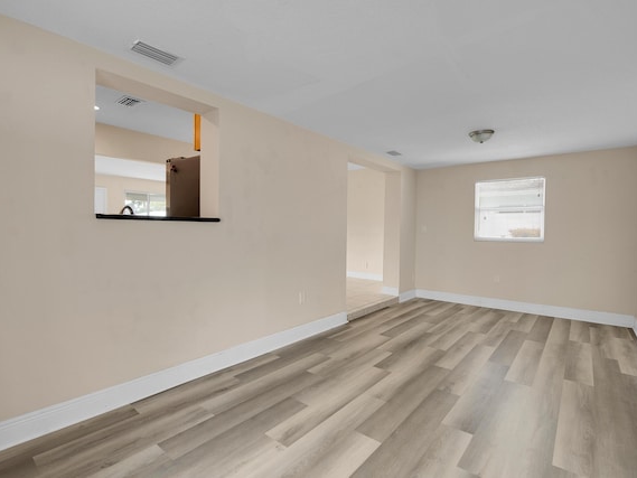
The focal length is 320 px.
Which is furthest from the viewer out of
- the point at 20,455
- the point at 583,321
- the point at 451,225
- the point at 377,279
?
the point at 377,279

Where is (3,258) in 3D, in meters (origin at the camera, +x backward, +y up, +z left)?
(-1.83, -0.11, 1.82)

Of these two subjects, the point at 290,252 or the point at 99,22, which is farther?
the point at 290,252

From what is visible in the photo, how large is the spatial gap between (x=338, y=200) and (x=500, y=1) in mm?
2832

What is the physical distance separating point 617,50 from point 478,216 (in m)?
3.87

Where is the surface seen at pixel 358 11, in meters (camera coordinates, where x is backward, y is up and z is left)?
(-1.78, 1.24, -0.22)

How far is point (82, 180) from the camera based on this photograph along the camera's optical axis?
211cm

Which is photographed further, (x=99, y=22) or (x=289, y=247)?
(x=289, y=247)

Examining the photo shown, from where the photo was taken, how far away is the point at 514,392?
104 inches

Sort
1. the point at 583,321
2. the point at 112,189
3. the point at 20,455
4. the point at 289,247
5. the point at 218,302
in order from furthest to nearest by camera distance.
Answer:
the point at 112,189
the point at 583,321
the point at 289,247
the point at 218,302
the point at 20,455

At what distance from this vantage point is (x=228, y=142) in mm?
2976

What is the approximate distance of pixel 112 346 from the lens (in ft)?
7.47

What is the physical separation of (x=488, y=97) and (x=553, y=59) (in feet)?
2.17

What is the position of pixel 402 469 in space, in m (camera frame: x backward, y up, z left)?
(-1.75, -1.24, -0.45)

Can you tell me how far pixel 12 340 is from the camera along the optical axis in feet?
6.13

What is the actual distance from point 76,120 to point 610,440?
3.94m

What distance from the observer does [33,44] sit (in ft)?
6.29

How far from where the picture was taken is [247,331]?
3197 mm

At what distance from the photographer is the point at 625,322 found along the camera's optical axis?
4.54 m

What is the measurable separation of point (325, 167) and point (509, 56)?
227 centimetres

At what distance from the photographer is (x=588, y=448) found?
77.7 inches

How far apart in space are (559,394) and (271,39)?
3.38 meters
